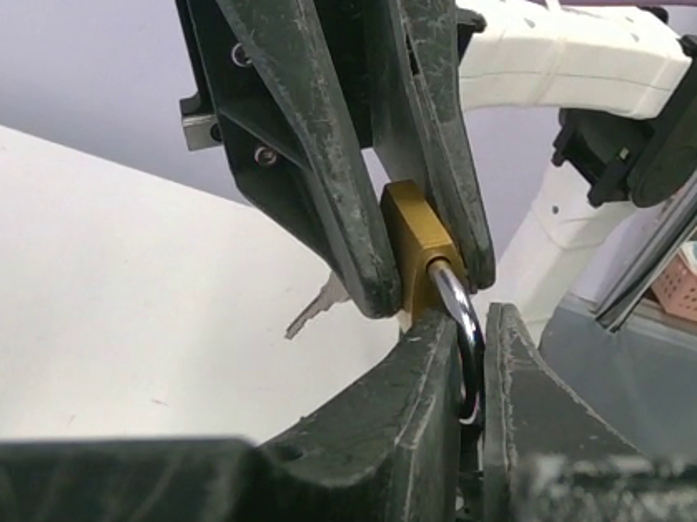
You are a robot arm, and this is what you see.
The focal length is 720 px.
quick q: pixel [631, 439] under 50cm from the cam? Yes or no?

no

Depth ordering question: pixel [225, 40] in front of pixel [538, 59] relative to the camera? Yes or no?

yes

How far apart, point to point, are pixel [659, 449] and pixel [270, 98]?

78.5cm

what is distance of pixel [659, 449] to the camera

81.9cm

